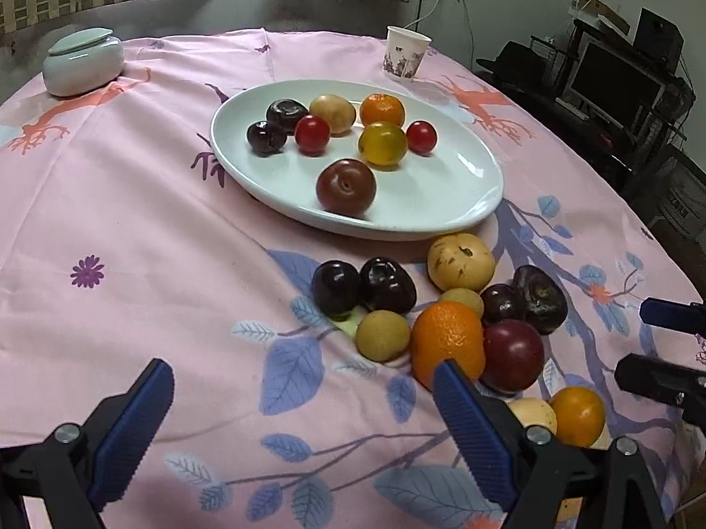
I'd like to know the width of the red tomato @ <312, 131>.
3.0 cm
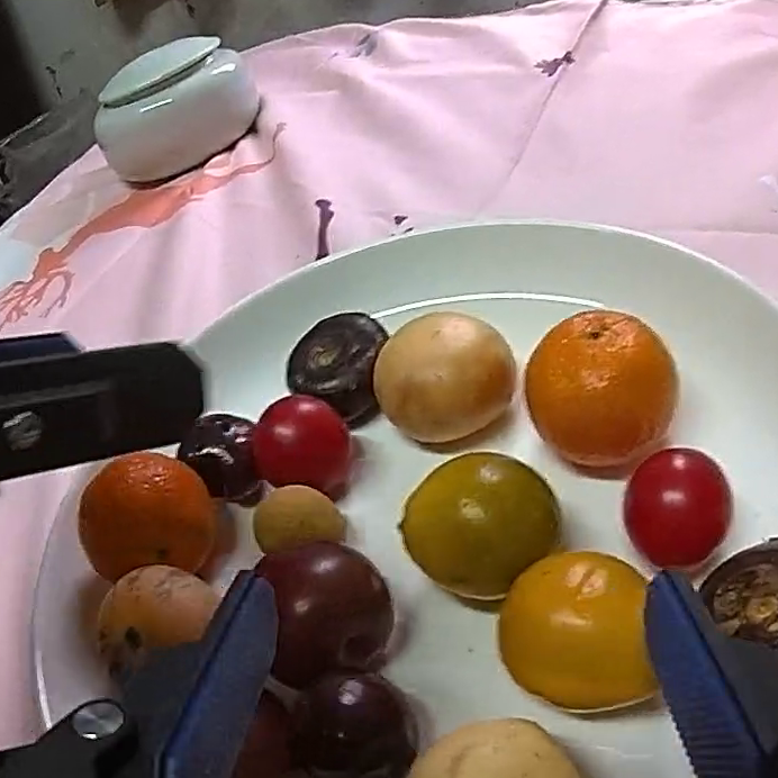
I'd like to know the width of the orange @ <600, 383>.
4.5 cm
